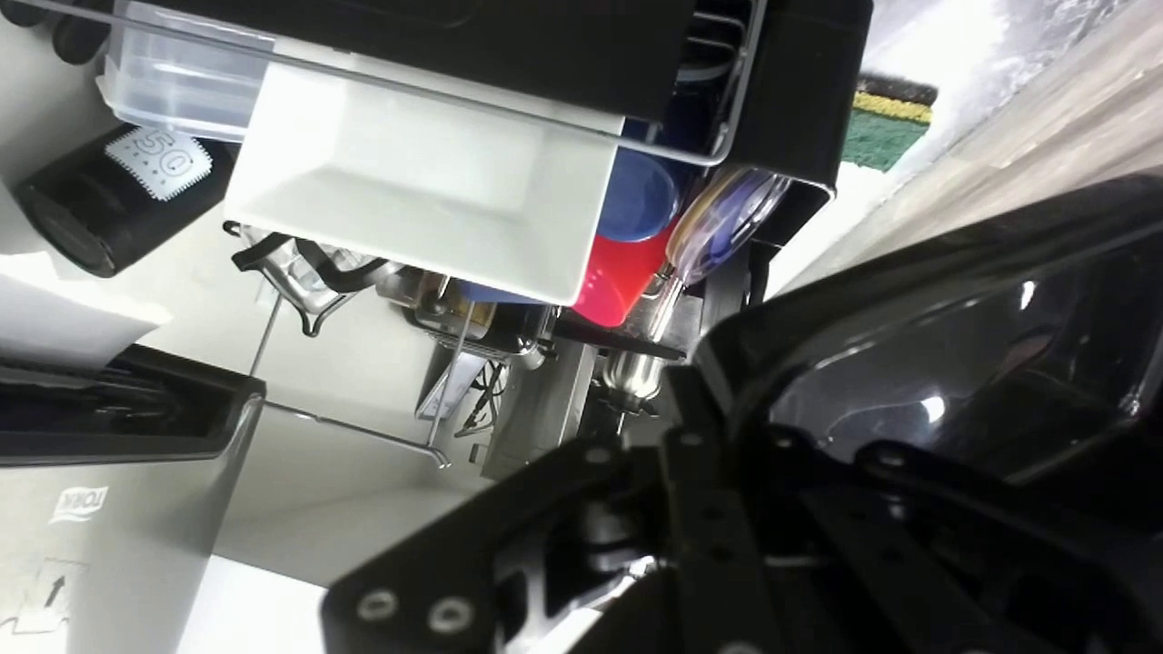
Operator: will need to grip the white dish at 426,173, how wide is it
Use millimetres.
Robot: 84 millimetres
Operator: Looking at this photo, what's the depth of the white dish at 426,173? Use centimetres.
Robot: 34.0 centimetres
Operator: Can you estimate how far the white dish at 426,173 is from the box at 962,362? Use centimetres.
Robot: 25.9 centimetres
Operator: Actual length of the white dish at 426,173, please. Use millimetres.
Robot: 181 millimetres
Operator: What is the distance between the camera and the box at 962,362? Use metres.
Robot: 0.176 metres
